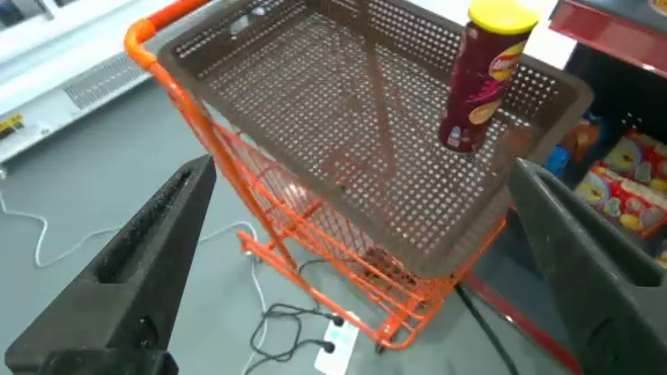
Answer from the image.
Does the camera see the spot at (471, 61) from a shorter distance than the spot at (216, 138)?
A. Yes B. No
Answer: A. Yes
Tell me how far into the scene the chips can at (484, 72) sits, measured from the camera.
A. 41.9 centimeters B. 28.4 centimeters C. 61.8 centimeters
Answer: A. 41.9 centimeters
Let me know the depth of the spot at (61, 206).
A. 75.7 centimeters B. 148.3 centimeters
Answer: B. 148.3 centimeters
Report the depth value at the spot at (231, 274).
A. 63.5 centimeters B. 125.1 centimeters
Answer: B. 125.1 centimeters
